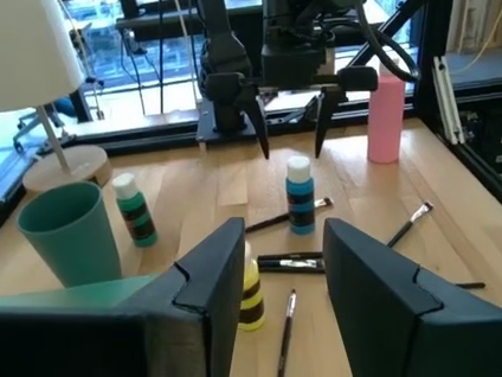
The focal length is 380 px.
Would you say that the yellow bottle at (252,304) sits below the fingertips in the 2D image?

yes

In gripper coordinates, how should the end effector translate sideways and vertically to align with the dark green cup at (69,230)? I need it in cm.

18.2 to the left, 12.7 down

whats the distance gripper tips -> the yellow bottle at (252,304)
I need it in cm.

28.1

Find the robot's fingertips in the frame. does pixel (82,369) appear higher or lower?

lower

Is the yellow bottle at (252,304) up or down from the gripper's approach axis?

down

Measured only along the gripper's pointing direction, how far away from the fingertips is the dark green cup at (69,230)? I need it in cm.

22.7

